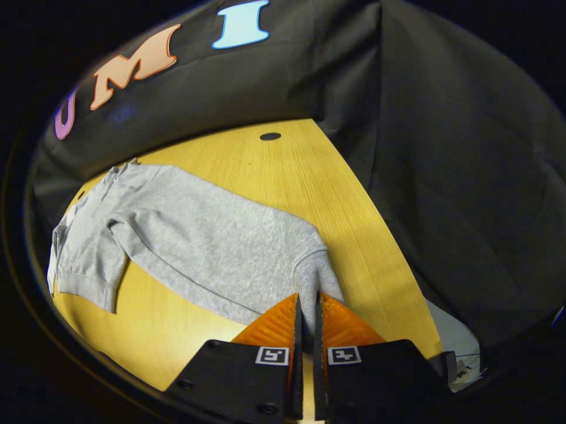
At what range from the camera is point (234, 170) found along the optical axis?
0.37 meters

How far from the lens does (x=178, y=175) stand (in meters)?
0.36

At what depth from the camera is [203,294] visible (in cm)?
18.6

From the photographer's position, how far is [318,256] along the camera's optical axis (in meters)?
0.16

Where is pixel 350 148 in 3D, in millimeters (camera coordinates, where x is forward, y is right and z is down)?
(680, 260, -290)

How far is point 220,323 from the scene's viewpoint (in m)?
0.17

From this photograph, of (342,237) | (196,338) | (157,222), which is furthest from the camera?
(157,222)

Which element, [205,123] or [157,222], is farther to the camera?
[205,123]

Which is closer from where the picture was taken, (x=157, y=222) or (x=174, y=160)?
(x=157, y=222)

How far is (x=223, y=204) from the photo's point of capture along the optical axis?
11.31 inches

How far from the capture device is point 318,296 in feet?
0.41

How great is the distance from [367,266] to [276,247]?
0.376 ft

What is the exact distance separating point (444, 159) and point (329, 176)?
0.40 meters

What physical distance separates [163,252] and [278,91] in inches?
22.37

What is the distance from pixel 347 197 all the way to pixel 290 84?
47.1cm

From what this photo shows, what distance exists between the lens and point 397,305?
0.516 ft

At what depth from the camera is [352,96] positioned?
50.7cm

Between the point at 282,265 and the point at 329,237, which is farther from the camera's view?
the point at 329,237

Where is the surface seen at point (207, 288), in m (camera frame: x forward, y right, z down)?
(0.193, -0.091, 0.099)

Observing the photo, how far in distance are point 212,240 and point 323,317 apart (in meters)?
0.19

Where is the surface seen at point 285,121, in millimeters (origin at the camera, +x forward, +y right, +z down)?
(566, -3, -344)

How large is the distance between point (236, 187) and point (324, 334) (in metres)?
0.30

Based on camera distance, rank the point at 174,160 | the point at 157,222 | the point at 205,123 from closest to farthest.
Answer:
the point at 157,222 → the point at 174,160 → the point at 205,123
